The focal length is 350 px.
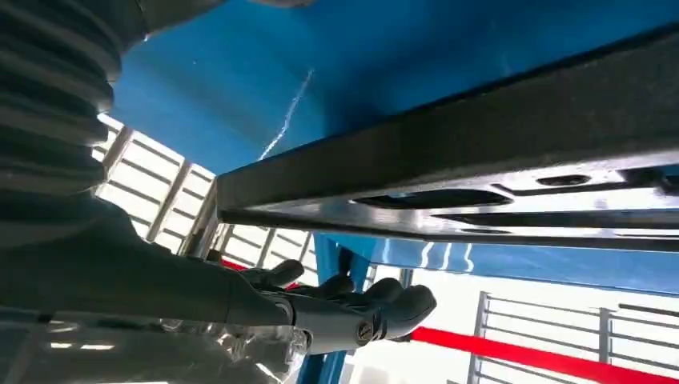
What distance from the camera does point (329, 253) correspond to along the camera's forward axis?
1.438 feet

